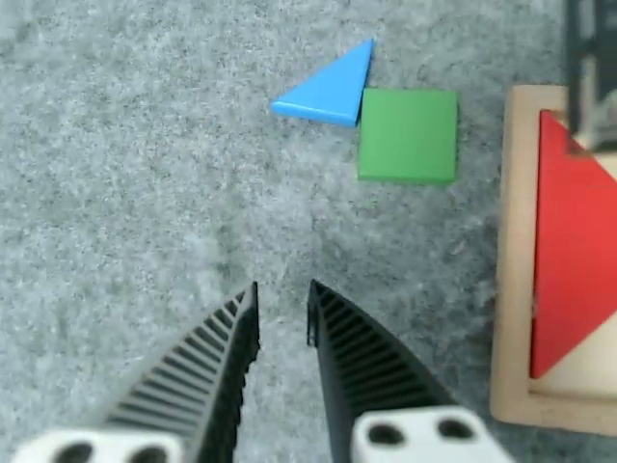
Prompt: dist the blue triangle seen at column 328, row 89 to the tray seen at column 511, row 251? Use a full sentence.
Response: As the crow flies, the blue triangle seen at column 328, row 89 to the tray seen at column 511, row 251 is 3.1 inches.

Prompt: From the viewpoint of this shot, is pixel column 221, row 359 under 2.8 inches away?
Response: no

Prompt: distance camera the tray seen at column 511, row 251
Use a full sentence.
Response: In this image, the depth of the tray seen at column 511, row 251 is roughly 5.4 inches.

